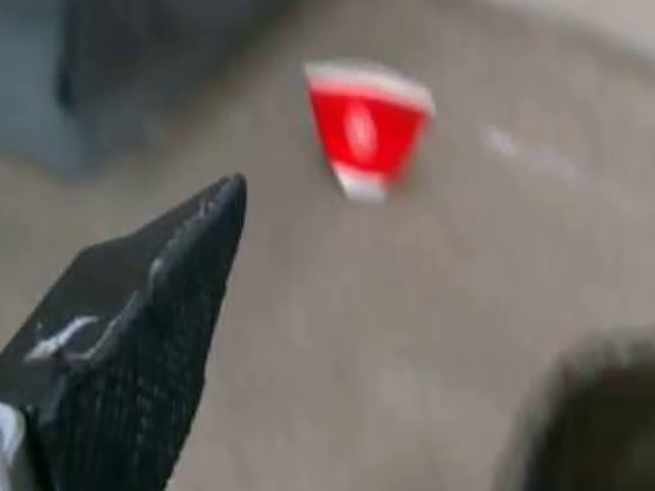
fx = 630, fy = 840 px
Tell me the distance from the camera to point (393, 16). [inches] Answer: approximately 42.8 in
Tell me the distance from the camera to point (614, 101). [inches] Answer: approximately 39.5 in
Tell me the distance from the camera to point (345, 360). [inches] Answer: approximately 24.2 in
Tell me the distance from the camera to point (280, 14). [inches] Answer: approximately 40.6 in
